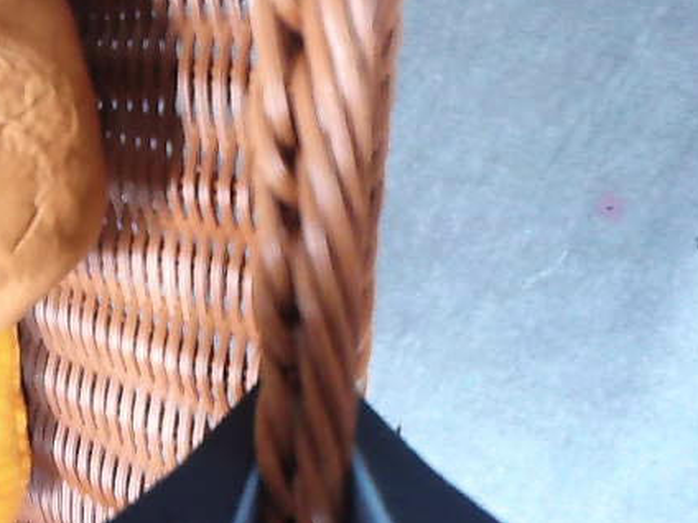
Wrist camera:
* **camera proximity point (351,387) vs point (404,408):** Point (351,387).
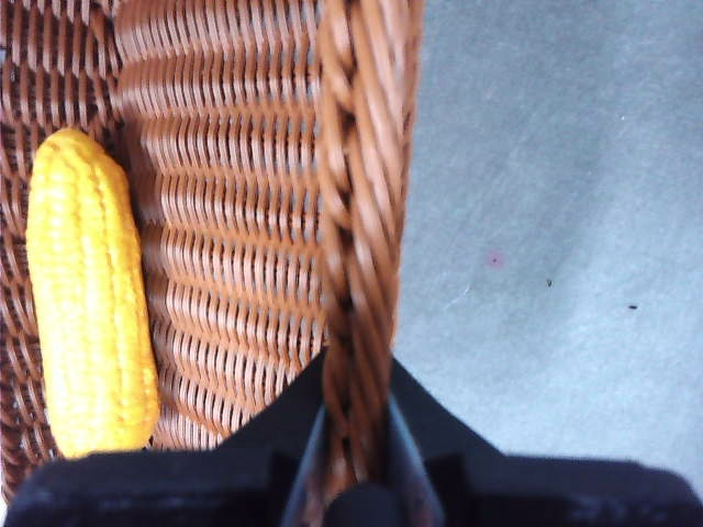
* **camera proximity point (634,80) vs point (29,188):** Point (29,188).
